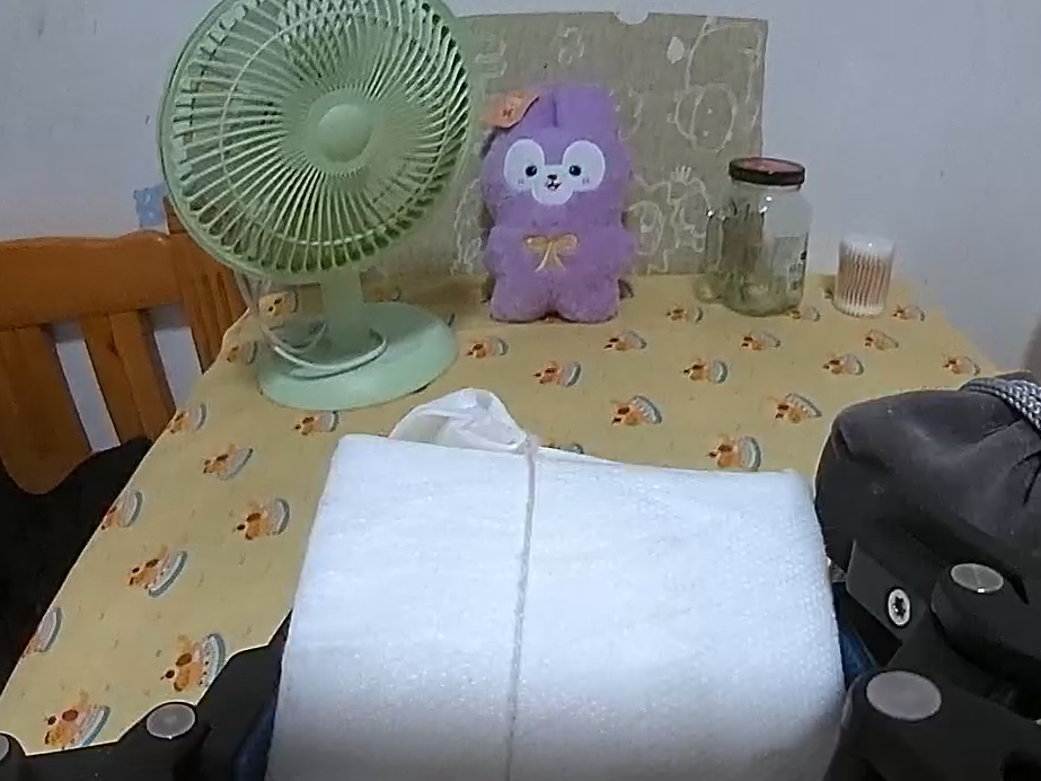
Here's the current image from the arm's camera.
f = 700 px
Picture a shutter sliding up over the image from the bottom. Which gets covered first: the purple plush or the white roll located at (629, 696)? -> the white roll
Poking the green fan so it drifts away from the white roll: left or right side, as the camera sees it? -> right
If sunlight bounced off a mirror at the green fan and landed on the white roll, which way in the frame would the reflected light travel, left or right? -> right
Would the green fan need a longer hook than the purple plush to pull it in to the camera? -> no
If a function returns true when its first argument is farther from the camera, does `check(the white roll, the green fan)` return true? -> no
